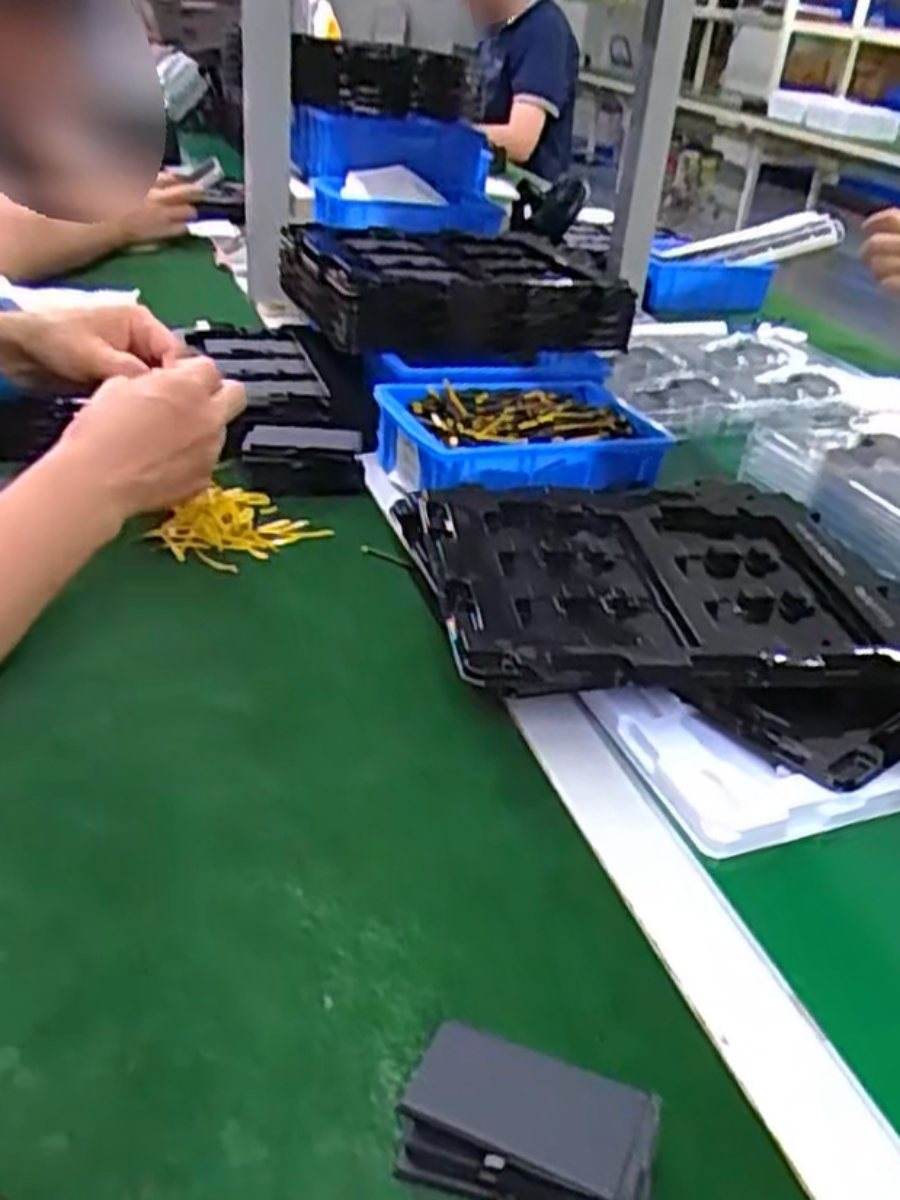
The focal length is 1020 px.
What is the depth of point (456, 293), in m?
0.897
